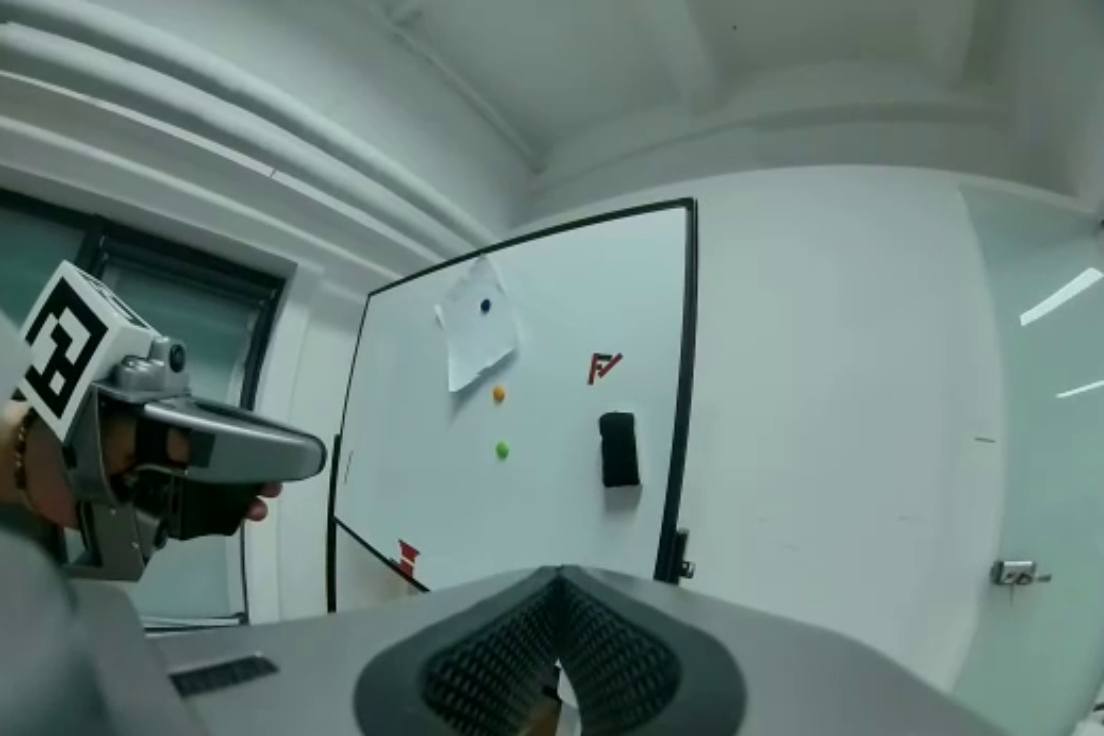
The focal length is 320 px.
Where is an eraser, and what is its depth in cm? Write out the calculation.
Location: (617, 449)
Endpoints: (617, 413), (621, 485)
Size in pixels = √((621 − 617)² + (485 − 413)²) = 72 px
Actual size ≈ 11.1 cm
Depth = focal length × actual size ÷ size in pixels = 320 × 11.1 ÷ 72 = 49.3 cm
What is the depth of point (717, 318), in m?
1.144
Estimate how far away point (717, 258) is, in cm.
118.6
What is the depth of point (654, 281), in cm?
52.8
